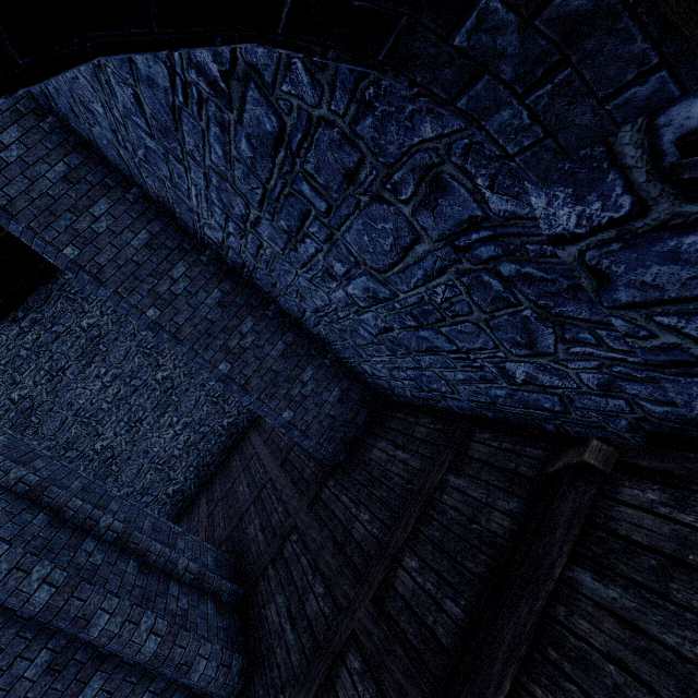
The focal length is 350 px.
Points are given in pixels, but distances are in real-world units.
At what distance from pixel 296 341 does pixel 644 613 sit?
5865mm

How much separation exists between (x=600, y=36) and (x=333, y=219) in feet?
7.44

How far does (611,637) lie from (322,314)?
4519mm

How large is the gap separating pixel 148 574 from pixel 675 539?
6.75 m

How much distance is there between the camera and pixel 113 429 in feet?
47.2

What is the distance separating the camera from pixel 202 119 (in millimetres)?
3023

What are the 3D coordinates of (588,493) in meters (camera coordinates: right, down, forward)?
(1.82, 1.10, 2.65)

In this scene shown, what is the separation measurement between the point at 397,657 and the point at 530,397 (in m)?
2.94

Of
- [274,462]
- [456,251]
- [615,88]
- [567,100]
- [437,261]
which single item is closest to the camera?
[615,88]

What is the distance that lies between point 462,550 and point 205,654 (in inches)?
162

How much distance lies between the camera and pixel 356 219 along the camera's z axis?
2859mm

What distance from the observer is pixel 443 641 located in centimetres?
331

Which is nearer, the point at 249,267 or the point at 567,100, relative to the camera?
the point at 567,100

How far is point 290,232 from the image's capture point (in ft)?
12.4

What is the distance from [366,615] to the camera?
4133 mm

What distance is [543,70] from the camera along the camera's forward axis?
111 centimetres

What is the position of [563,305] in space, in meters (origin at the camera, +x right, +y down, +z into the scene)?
(1.38, -0.28, 2.25)

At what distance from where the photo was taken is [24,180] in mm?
5410

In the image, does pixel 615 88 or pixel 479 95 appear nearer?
pixel 615 88

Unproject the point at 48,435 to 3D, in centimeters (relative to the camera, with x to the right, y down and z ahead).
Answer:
(-1169, 337, 1358)

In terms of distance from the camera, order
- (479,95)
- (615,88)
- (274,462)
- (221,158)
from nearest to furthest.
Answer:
(615,88) < (479,95) < (221,158) < (274,462)

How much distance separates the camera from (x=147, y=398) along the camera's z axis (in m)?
14.9

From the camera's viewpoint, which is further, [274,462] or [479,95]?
[274,462]
